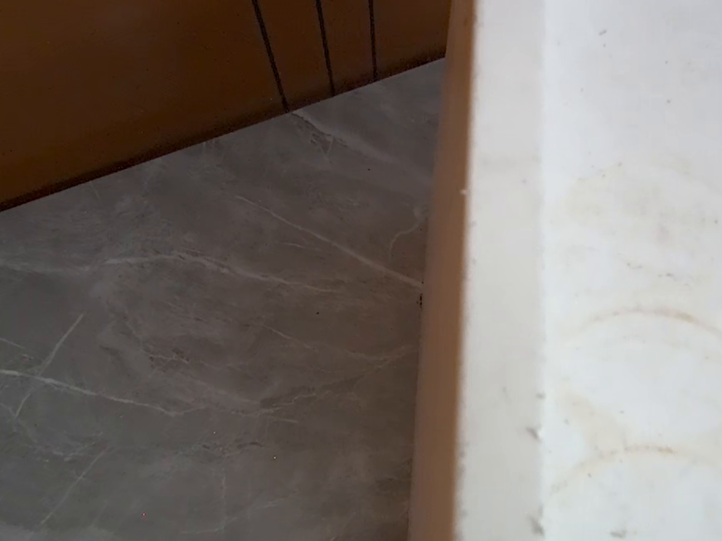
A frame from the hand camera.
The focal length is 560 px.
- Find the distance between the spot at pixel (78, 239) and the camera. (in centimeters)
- The camera is separated from the spot at pixel (78, 239) by 41.6 centimeters.
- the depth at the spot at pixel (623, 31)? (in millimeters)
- Along the camera's viewing axis, the spot at pixel (623, 31) is 138 millimeters out.
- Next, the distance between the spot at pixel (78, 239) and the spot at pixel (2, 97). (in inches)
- A straight line from the spot at pixel (78, 239) to the spot at pixel (2, 97) would be 3.3 inches long.
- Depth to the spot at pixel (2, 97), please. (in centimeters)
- The spot at pixel (2, 97) has a depth from the camera of 38.0 centimeters.
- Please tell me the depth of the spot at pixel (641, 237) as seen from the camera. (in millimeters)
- The distance from the camera to the spot at pixel (641, 237) is 120 millimeters.
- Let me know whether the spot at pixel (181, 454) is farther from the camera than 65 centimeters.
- No
